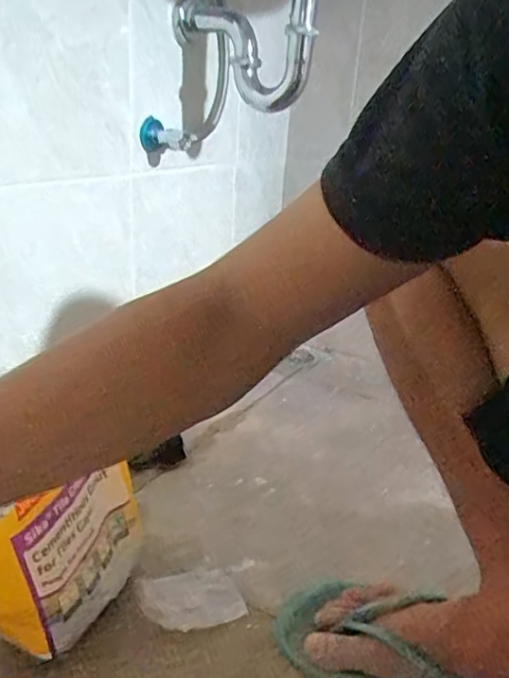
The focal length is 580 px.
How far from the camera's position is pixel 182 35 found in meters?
0.91

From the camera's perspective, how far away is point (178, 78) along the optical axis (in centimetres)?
103.7

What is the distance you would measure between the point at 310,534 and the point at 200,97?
0.71 m

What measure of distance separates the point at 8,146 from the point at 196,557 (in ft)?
2.02

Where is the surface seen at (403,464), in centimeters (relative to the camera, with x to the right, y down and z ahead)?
(20.6, 17.4, 81.2)

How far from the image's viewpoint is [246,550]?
2.134ft

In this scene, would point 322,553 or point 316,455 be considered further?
point 316,455

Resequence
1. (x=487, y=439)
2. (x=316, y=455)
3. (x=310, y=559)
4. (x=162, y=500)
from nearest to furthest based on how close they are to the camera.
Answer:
(x=487, y=439) < (x=310, y=559) < (x=162, y=500) < (x=316, y=455)

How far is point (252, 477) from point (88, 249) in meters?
0.42

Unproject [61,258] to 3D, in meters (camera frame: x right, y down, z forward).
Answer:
(-0.293, -0.123, 0.879)

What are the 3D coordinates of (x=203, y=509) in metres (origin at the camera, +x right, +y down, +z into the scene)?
(-0.061, 0.205, 0.706)

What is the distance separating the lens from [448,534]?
0.67 m

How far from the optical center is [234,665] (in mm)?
515

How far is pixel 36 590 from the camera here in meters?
0.46

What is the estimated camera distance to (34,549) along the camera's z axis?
45.5cm

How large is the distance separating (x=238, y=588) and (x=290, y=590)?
5.2 centimetres

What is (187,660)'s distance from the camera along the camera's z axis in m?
0.51

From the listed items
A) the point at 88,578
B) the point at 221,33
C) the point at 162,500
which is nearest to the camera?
the point at 88,578

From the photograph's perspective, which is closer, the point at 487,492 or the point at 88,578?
the point at 487,492

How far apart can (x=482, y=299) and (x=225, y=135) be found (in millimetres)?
699

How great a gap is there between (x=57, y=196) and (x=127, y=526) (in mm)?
429

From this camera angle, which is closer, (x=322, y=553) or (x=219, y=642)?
(x=219, y=642)

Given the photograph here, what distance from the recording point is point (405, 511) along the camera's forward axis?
72.4 cm
